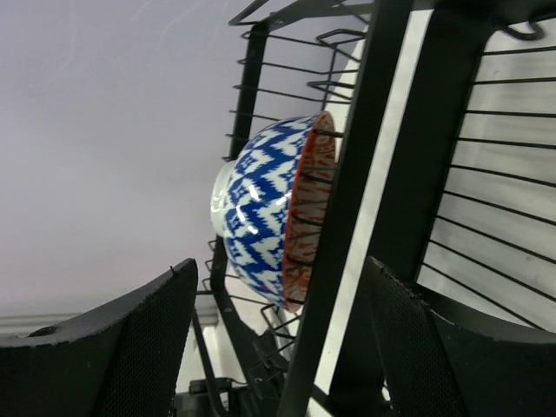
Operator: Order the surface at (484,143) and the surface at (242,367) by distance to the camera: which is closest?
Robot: the surface at (484,143)
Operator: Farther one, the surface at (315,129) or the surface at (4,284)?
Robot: the surface at (4,284)
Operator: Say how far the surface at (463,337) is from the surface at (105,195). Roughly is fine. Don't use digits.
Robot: fifty-four centimetres
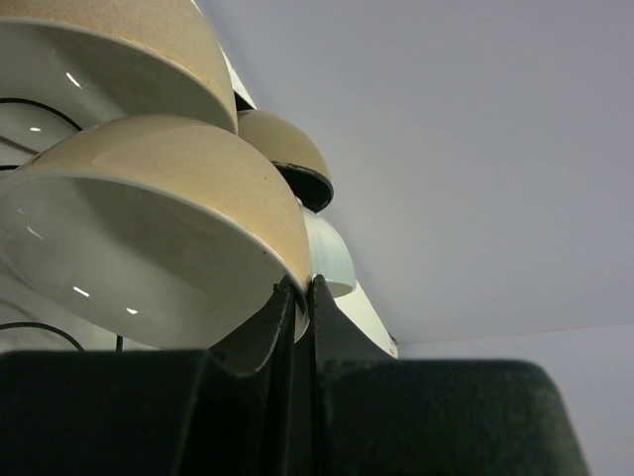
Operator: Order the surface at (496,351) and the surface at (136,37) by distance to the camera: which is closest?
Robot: the surface at (136,37)
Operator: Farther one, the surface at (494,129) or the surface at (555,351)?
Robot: the surface at (555,351)
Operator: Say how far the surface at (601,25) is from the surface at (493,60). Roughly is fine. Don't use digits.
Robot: nine centimetres
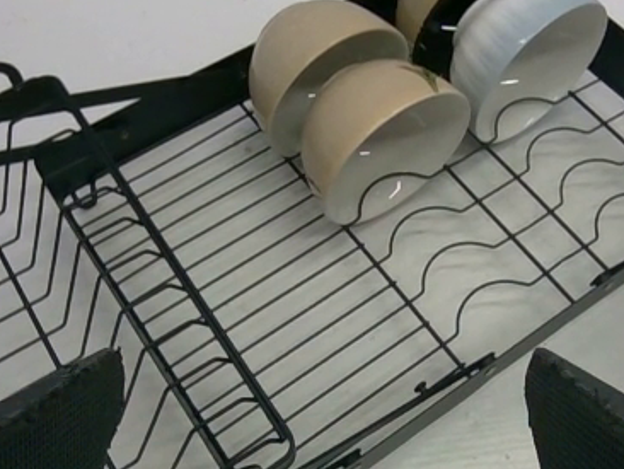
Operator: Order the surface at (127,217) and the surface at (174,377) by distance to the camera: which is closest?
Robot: the surface at (174,377)
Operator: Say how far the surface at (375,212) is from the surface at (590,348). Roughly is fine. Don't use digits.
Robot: eighteen centimetres
